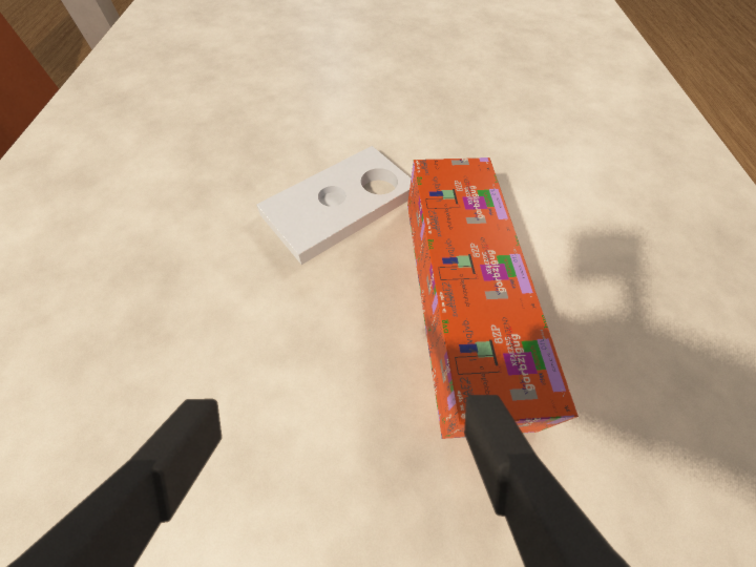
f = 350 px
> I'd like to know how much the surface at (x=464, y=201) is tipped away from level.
0°.
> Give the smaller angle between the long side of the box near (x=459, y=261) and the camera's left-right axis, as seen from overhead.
86°.
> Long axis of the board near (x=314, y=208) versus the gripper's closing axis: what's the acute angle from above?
38°.
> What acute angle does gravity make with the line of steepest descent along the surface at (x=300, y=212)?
90°.
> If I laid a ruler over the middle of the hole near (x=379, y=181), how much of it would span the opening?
3.9 cm.
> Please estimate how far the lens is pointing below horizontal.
59°.
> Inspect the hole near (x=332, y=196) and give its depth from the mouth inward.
0.9 cm.
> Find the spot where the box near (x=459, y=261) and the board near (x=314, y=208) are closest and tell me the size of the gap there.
0.5 cm.
